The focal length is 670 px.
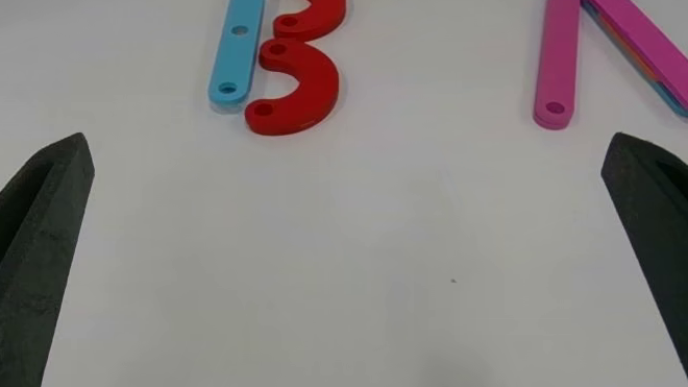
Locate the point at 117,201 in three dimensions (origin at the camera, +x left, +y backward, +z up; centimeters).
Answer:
(10.0, -29.1, -0.4)

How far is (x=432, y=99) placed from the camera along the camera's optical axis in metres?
0.344

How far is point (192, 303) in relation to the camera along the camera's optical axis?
0.847 feet

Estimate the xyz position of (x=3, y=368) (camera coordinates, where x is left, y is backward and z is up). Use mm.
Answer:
(43, -81, -22)

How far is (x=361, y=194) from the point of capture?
0.298 metres

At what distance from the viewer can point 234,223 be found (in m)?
0.285

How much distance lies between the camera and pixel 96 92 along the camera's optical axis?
0.343 meters

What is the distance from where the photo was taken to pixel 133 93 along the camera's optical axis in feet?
1.123

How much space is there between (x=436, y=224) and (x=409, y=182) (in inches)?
1.05

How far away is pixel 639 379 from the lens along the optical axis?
0.243 metres

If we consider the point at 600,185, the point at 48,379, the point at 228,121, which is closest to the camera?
the point at 48,379

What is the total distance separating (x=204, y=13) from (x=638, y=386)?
297mm

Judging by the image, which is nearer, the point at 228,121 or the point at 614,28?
the point at 228,121

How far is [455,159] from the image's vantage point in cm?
31.5

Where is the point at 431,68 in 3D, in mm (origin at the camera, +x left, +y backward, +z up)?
(-46, -360, 67)

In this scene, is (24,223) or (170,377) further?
(170,377)

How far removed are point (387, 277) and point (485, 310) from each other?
39 mm

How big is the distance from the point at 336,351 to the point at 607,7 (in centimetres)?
26.3

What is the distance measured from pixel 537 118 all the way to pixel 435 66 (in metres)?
0.063

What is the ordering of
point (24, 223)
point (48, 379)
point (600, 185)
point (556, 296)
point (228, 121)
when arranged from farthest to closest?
point (228, 121)
point (600, 185)
point (556, 296)
point (48, 379)
point (24, 223)

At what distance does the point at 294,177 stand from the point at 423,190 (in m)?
0.058

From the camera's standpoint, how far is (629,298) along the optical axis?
26.5cm

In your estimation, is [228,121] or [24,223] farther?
[228,121]
